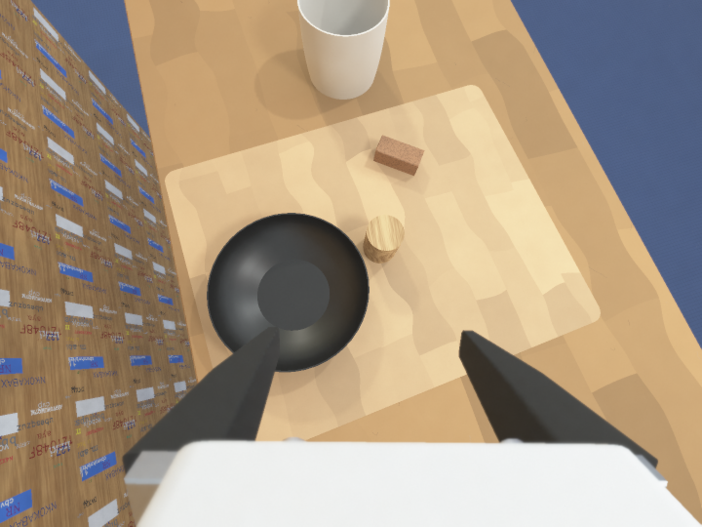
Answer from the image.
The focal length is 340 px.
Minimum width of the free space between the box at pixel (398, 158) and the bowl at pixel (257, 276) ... 10.7 cm
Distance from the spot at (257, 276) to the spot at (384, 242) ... 13.8 cm
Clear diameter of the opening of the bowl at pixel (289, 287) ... 15.0 cm
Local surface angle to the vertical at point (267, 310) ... 90°
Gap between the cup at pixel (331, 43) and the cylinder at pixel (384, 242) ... 17.4 cm
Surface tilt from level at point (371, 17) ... 88°
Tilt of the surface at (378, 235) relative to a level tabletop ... 0°
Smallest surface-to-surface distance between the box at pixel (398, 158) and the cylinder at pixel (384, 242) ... 7.9 cm
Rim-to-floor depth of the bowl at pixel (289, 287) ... 3.5 cm
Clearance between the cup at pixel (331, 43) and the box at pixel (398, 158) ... 7.1 cm
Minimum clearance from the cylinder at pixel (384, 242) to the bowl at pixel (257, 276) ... 1.2 cm
